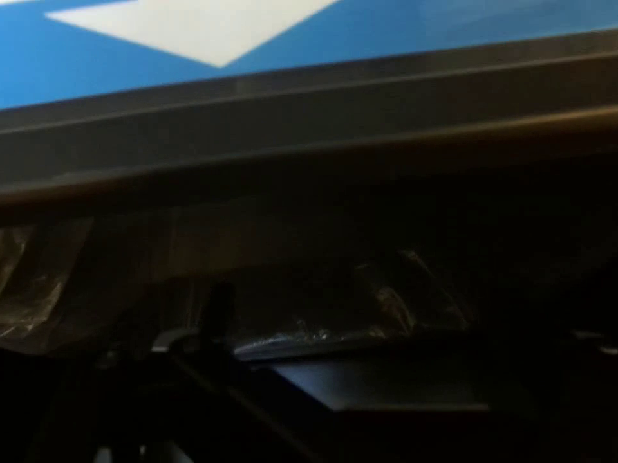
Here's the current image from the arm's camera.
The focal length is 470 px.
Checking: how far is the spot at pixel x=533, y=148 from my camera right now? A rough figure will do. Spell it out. twelve centimetres
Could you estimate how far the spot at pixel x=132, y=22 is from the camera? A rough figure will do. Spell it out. twelve centimetres
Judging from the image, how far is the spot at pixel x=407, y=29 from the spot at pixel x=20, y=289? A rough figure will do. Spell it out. twenty-five centimetres
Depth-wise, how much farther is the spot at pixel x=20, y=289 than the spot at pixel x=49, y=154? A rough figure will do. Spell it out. fifteen centimetres
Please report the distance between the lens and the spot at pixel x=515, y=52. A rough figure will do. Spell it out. twelve centimetres
